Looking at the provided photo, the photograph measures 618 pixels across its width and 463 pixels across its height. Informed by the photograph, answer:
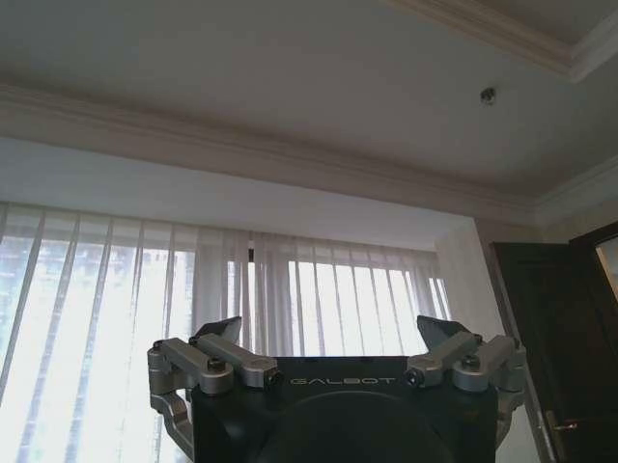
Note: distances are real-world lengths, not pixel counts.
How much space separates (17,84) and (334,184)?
1.556 m

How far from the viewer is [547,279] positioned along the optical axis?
2.395 meters

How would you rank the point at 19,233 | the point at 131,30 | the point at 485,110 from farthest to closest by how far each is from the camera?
the point at 19,233 → the point at 485,110 → the point at 131,30

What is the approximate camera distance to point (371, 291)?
310.1 cm

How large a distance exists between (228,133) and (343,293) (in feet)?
5.128

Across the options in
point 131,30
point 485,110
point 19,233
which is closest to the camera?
point 131,30

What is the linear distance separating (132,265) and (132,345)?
498 millimetres

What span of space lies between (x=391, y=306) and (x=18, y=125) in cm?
264.3

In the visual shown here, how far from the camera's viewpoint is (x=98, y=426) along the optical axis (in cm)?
200.3

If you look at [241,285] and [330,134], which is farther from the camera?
[241,285]

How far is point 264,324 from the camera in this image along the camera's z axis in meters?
2.627

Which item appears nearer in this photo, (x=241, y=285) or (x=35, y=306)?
(x=35, y=306)

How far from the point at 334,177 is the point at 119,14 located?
1.283 meters

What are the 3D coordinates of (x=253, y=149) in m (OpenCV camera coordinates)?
(-0.307, -0.461, 2.056)

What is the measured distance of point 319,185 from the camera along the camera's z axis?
7.114 feet

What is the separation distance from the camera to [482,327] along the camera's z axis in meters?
2.416

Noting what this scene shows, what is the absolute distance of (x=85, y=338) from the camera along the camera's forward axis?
214.2cm

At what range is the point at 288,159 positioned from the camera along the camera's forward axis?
7.033 ft

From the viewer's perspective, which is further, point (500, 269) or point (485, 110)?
point (500, 269)

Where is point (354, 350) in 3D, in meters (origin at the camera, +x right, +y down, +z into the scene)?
(0.319, 0.837, 2.745)

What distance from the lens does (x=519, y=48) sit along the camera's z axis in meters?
1.660

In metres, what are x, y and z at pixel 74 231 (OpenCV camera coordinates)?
(-1.455, -0.021, 2.344)

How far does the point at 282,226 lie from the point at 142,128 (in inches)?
43.50
